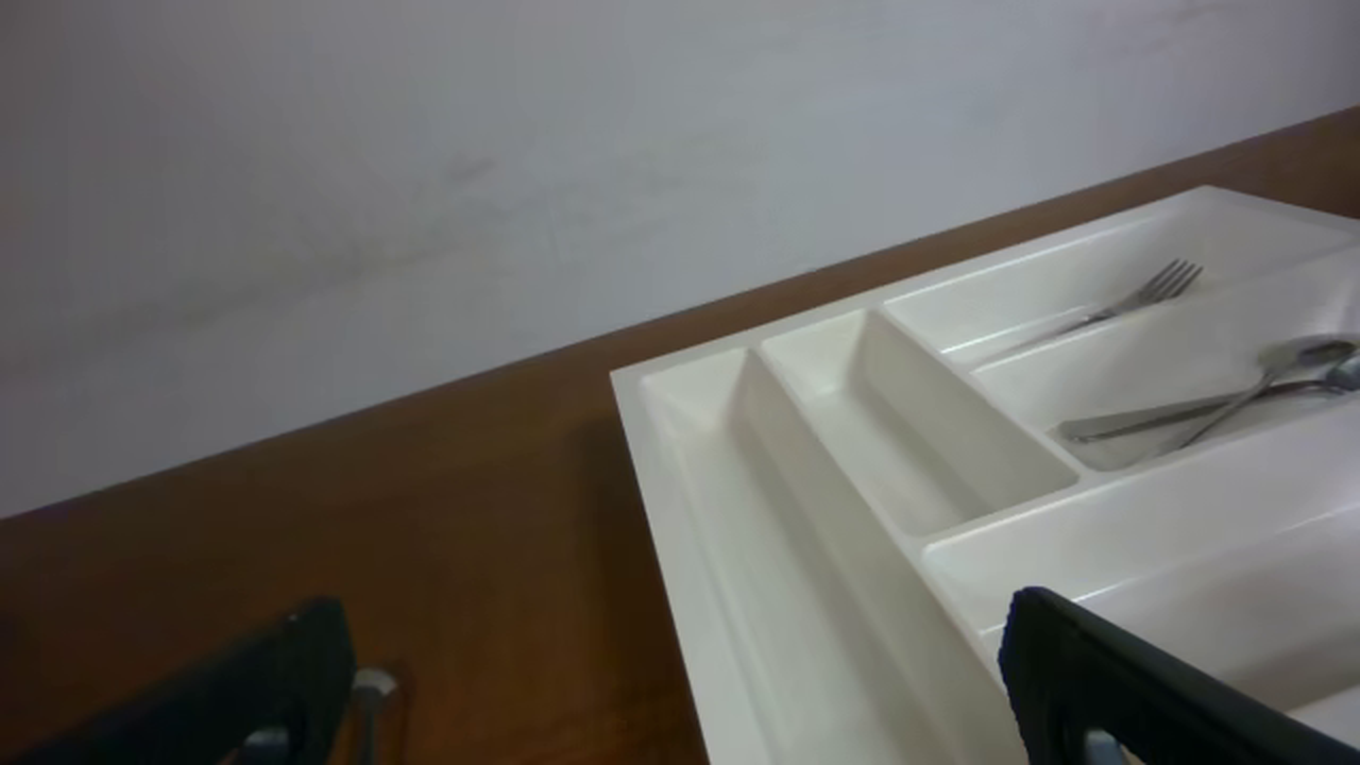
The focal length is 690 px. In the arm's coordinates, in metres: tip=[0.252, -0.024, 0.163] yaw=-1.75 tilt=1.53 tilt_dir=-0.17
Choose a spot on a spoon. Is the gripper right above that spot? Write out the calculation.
Spoon: at (1301, 353)
Spot straight below the gripper: below the image
Error right in the image ≈ 0.307 m
Error up in the image ≈ 0.265 m
Image right, in the arm's axes = (cos(yaw), sin(yaw)) = (cos(-1.75), sin(-1.75)) = (-0.178, -0.984)
Image up, in the arm's axes = (-sin(yaw), cos(yaw)) = (0.984, -0.178)
Move = error right * image right + error up * image up = 0.307 * (-0.178, -0.984) + 0.265 * (0.984, -0.178) = (0.206, -0.349) m
New position = tip + move = (0.252, -0.024) + (0.206, -0.349) = (0.458, -0.373) m
Length of the move = sqrt(0.206^2 + (-0.349)^2) = 0.405 m
Lined up (within 0.02 m)? 0.405 >= 0.02, so no
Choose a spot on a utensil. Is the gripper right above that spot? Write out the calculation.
Utensil: at (1093, 428)
Spot straight below the gripper: below the image
Error right in the image ≈ 0.187 m
Error up in the image ≈ 0.243 m
Image right, in the arm's axes = (cos(yaw), sin(yaw)) = (cos(-1.75), sin(-1.75)) = (-0.178, -0.984)
Image up, in the arm's axes = (-sin(yaw), cos(yaw)) = (0.984, -0.178)
Move = error right * image right + error up * image up = 0.187 * (-0.178, -0.984) + 0.243 * (0.984, -0.178) = (0.206, -0.227) m
New position = tip + move = (0.252, -0.024) + (0.206, -0.227) = (0.458, -0.251) m
Length of the move = sqrt(0.206^2 + (-0.227)^2) = 0.307 m
Lined up (within 0.02 m)? 0.307 >= 0.02, so no
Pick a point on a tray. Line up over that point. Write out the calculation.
Tray: at (923, 474)
Spot straight below the gripper: below the image
Error right in the image ≈ 0.093 m
Error up in the image ≈ 0.232 m
Image right, in the arm's axes = (cos(yaw), sin(yaw)) = (cos(-1.75), sin(-1.75)) = (-0.178, -0.984)
Image up, in the arm's axes = (-sin(yaw), cos(yaw)) = (0.984, -0.178)
Move = error right * image right + error up * image up = 0.093 * (-0.178, -0.984) + 0.232 * (0.984, -0.178) = (0.212, -0.133) m
New position = tip + move = (0.252, -0.024) + (0.212, -0.133) = (0.464, -0.157) m
Length of the move = sqrt(0.212^2 + (-0.133)^2) = 0.250 m
Lined up before the move (within 0.02 m)? 0.250 >= 0.02, so no
